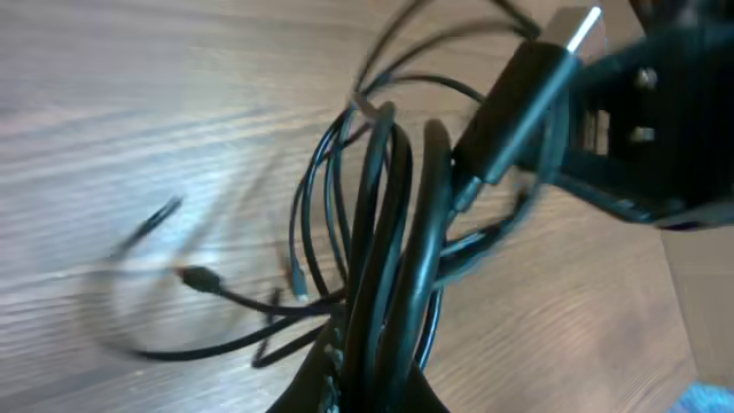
pixel [108, 335] range from camera (inches)	10.4
pixel [20, 48] camera range (inches)	10.4
distance from camera to pixel [393, 79] (inches)	17.5
distance from camera to pixel [60, 299] (inches)	10.0
pixel [188, 158] range from camera (inches)	12.3
